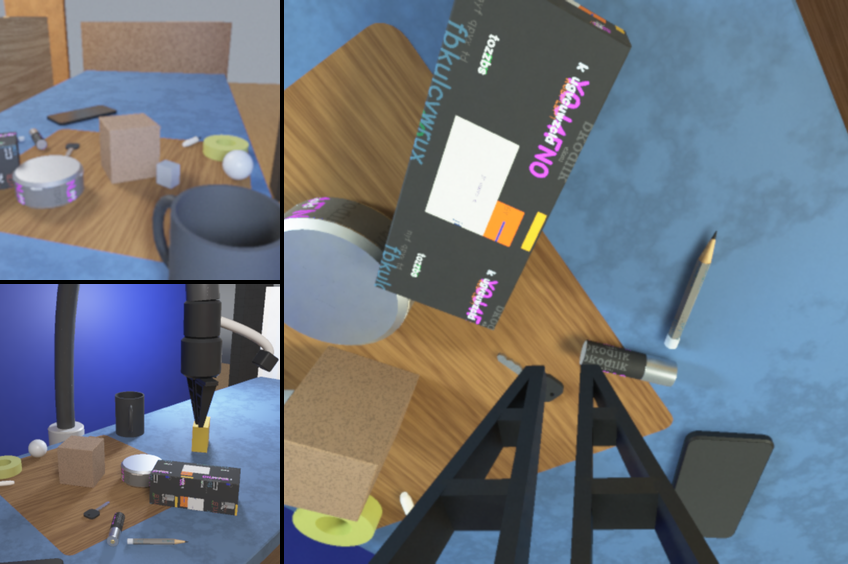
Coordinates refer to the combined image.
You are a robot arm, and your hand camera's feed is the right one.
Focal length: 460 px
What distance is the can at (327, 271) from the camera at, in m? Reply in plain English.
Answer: The distance from the camera to the can at (327, 271) is 0.254 meters.
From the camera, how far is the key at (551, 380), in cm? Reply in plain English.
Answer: The range from the camera to the key at (551, 380) is 33.4 centimeters.
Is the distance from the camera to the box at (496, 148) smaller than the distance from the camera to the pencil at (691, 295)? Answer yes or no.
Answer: yes
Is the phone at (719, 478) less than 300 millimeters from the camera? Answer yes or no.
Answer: no
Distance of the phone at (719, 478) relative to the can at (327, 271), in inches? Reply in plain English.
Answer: Straight-line distance, the can at (327, 271) to the phone at (719, 478): 13.1 inches.
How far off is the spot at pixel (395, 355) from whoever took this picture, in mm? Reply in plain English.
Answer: The spot at pixel (395, 355) appears at a camera distance of 334 millimeters.
